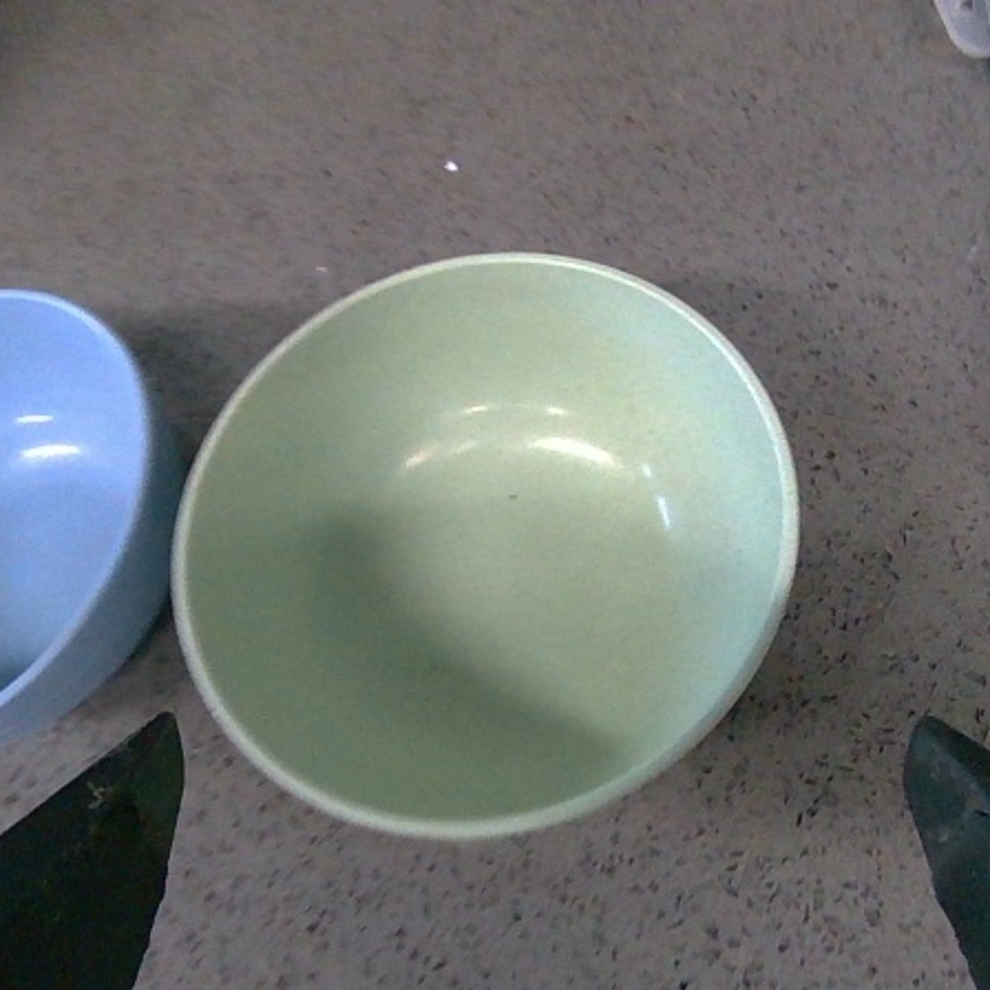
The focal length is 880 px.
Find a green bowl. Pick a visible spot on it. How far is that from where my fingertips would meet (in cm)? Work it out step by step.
Where the fingertips would meet: pixel (521, 738), depth ≈ 10.0 cm
Green bowl: pixel (487, 529), depth ≈ 23.6 cm
Forward = object depth - fingertip depth = 23.6 - 10.0 = 13.6 cm
Right of the fingertips ≈ 0.2 cm
Down from the fingertips ≈ -2.6 cm
Straight-line distance = √(forward² + right² + down²) = √(13.6² + 0.2² + (-2.6)²) = 13.8 cm
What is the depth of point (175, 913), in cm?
21.9
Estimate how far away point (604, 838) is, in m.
0.20
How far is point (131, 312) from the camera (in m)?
0.30
